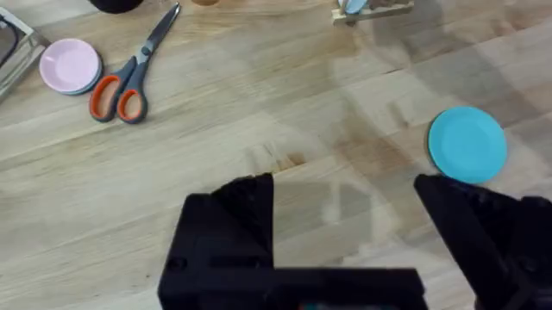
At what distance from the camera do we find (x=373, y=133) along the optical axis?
18.12 inches

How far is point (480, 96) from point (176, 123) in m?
0.457

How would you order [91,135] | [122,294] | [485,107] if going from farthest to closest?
[485,107] > [91,135] > [122,294]

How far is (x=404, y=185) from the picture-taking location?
0.449 metres

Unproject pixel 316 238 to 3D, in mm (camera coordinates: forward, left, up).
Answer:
(432, -60, -111)

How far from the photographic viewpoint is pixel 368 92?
1.542 feet

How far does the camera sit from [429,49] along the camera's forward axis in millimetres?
486

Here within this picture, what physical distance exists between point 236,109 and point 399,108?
24.2 cm

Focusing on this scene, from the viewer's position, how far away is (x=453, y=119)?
18.23 inches

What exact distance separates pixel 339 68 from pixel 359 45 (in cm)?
5.0

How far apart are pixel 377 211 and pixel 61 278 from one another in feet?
1.418

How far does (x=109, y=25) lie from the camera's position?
471 mm

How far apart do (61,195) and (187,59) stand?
0.258 m

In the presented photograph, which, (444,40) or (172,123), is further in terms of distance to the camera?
(444,40)

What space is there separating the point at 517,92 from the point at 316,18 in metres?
0.329

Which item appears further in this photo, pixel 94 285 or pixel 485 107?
pixel 485 107

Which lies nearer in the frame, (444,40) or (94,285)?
(94,285)

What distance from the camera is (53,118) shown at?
1.460 ft

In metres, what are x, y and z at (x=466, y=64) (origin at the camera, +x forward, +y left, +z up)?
(0.484, -0.297, 0.145)

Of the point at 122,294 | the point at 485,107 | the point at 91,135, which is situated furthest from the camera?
the point at 485,107

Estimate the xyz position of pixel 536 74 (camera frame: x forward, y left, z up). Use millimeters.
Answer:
(486, -406, 130)

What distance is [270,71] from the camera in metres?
0.469

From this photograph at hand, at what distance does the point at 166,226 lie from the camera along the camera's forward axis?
0.427 metres
